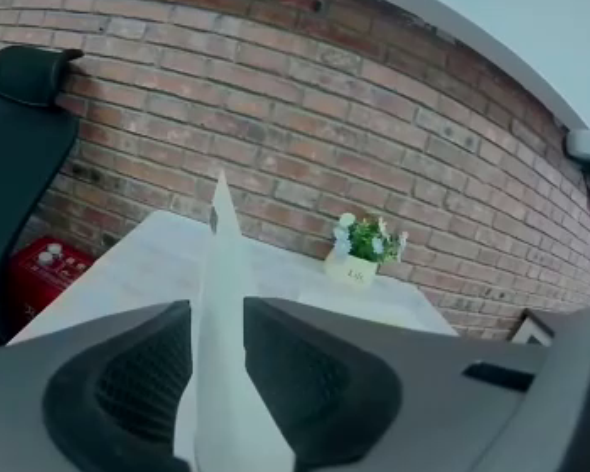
**Question:** Point 413,180 is how far from the camera, in mm? Format: JSON
**Answer:** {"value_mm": 702}

**Question:** Please estimate how far point 286,10 lies from point 333,16. In mm, please. Format: JSON
**Answer:** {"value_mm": 119}

**Question:** Give me the depth of point 342,60. In mm, please. Format: JSON
**Answer:** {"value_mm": 549}

**Question:** I want to know how far point 100,168 is from the camera. In mm, please. Format: JSON
**Answer:** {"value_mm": 529}

**Question:** Compute the norm of the vector from point 330,276 to point 342,60. In mm, please. Format: JSON
**Answer:** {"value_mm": 527}

